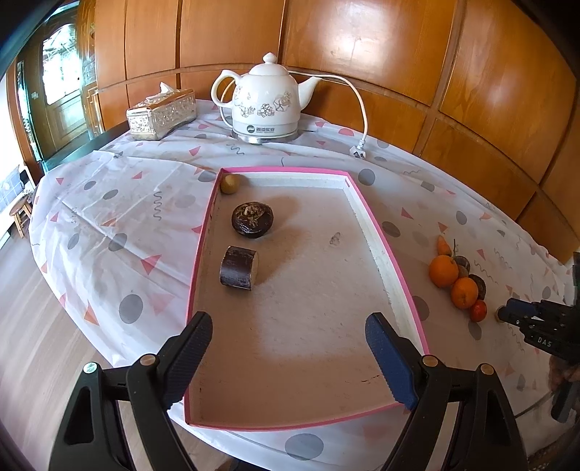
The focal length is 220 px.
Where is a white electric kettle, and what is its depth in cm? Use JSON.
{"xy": [268, 100], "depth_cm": 35.2}
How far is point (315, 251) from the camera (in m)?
0.242
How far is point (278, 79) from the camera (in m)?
0.338
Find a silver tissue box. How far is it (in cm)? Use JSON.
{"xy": [158, 115], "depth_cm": 39.3}
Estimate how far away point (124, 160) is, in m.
0.362
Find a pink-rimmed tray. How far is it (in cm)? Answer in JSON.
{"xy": [289, 358], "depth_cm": 16.6}
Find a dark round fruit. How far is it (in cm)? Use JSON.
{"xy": [252, 218], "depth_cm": 23.3}
